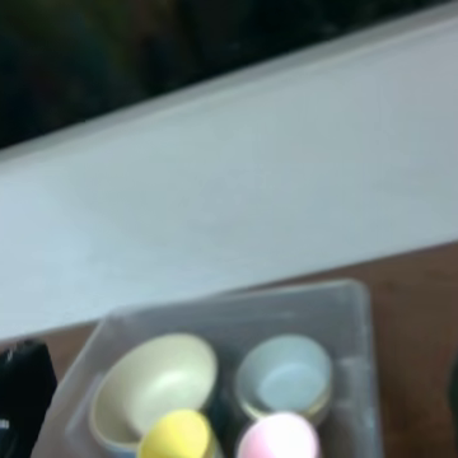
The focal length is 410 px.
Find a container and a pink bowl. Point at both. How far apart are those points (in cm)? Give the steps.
Container: at (319, 311), depth ~ 54.1 cm
Pink bowl: at (280, 438), depth ~ 39.9 cm
Offset in the image plane ~ 11.5 cm
Depth offset = 54.1 - 39.9 = 14.2 cm
Total distance = sqrt(offset in the image plane**2 + depth offset**2) = sqrt(11.5**2 + 14.2**2) = 18.3 cm
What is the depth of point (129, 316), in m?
0.618
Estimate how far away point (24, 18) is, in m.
0.637
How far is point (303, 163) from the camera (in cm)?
65.2
